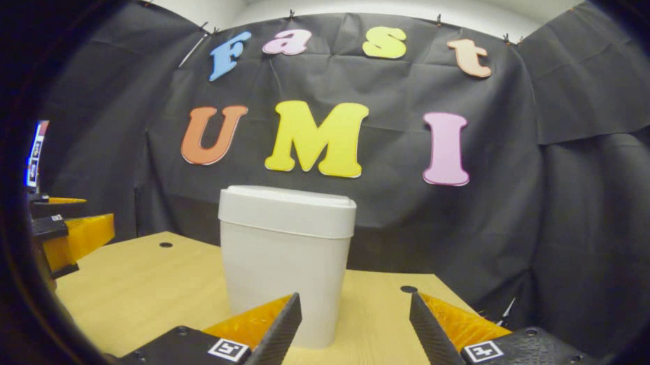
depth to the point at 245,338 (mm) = 79
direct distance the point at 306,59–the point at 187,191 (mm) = 807
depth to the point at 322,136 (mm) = 777
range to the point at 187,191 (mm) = 826
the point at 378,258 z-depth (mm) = 714
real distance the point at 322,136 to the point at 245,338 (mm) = 747
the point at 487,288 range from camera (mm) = 582
